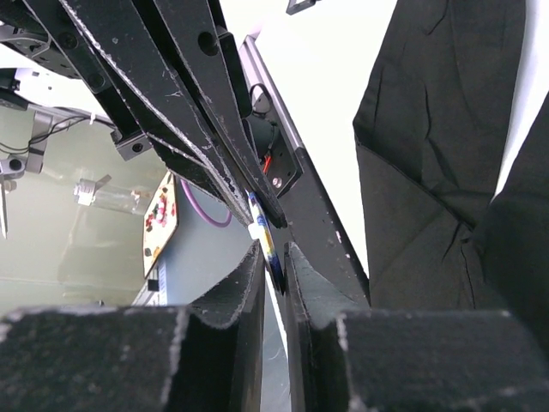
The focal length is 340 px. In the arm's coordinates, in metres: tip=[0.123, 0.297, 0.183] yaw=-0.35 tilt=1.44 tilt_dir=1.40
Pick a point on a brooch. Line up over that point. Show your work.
Brooch: at (262, 230)
Where the gripper would land: (454, 291)
Error right in the picture ~ 0.012 m (measured in the arm's xy plane; from this camera angle, the point appears left of the landing spot)
Error up in the picture ~ 0.000 m
Picture right, in the arm's axes = (cos(yaw), sin(yaw)) = (cos(-0.35), sin(-0.35)) = (0.939, -0.343)
Picture up, in the arm's axes = (-sin(yaw), cos(yaw)) = (0.343, 0.939)
Move = error right * picture right + error up * picture up = 0.012 * (0.939, -0.343) + 0.000 * (0.343, 0.939) = (0.011, -0.004) m
Target = tip + move = (0.123, 0.297) + (0.011, -0.004) = (0.134, 0.293) m
Length of the move = sqrt(0.011**2 + (-0.004)**2) = 0.012 m
Lined up before the move (within 0.02 m)? 0.012 < 0.02, so yes
